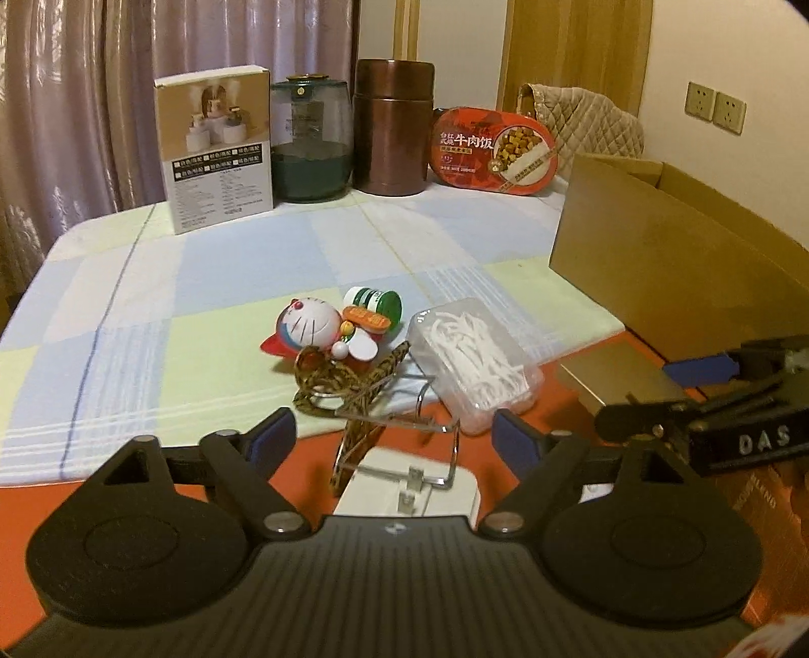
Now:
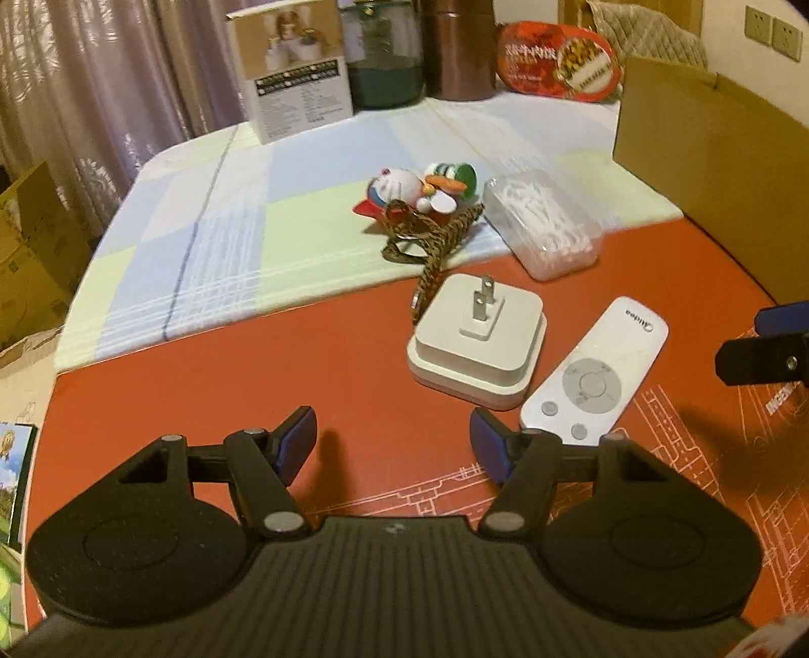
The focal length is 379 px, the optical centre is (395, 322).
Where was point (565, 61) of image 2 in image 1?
[501, 151]
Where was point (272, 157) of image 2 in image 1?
[183, 254]
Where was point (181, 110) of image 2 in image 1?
[110, 170]
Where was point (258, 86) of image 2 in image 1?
[175, 169]
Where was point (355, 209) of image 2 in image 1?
[264, 345]
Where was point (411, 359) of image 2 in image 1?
hidden
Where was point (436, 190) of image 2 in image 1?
[355, 329]
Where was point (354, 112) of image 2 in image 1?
[275, 204]
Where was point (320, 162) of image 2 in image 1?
[232, 267]
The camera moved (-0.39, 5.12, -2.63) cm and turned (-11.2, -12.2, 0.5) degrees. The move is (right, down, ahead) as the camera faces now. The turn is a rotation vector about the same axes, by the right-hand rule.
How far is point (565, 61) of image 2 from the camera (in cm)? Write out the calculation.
Same point in image 1: (501, 151)
Lens distortion: too large to triangulate
Depth by eye: about 44.3 cm
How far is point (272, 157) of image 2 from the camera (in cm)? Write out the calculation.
Same point in image 1: (183, 254)
Lens distortion: too large to triangulate
Depth by eye: about 39.9 cm
